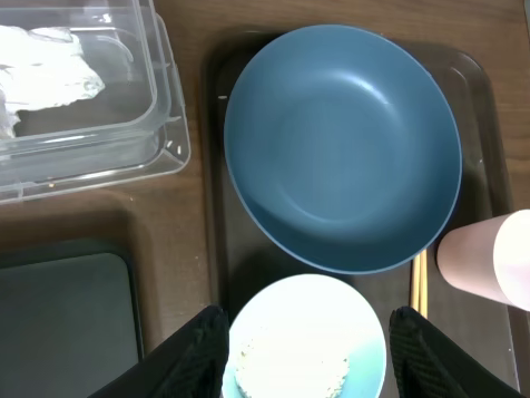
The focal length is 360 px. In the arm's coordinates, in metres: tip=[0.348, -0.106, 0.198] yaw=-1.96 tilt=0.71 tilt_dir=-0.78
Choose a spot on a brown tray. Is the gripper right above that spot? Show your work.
Brown tray: pixel (487, 326)
Going straight down, the gripper lands at: (224, 286)
Error right in the image ≈ 0.255 m
Error up in the image ≈ -0.040 m
Image right, in the arm's axes = (cos(yaw), sin(yaw)) = (cos(-1.96), sin(-1.96)) = (-0.379, -0.925)
Image up, in the arm's axes = (-sin(yaw), cos(yaw)) = (0.925, -0.379)
Move = error right * image right + error up * image up = 0.255 * (-0.379, -0.925) + (-0.040) * (0.925, -0.379) = (-0.134, -0.221) m
Target = tip + move = (0.348, -0.106) + (-0.134, -0.221) = (0.214, -0.327) m
Length of the move = sqrt((-0.134)^2 + (-0.221)^2) = 0.258 m
Lined up (within 0.02 m)? 0.258 >= 0.02, so no
